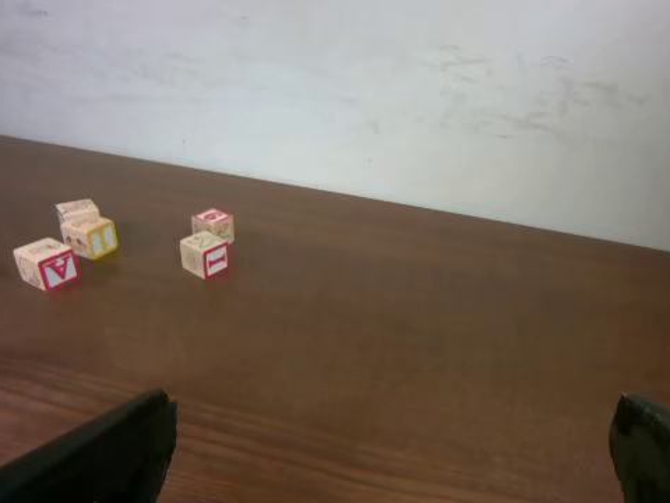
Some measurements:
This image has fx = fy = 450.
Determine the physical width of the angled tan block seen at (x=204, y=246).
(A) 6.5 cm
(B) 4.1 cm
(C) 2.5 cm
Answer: (B)
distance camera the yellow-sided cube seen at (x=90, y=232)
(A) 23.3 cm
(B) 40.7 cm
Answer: (B)
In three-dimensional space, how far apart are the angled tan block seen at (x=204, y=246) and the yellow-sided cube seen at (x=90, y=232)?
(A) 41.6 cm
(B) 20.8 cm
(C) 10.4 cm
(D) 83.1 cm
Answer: (C)
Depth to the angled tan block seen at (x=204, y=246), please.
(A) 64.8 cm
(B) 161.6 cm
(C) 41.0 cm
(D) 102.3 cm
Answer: (C)
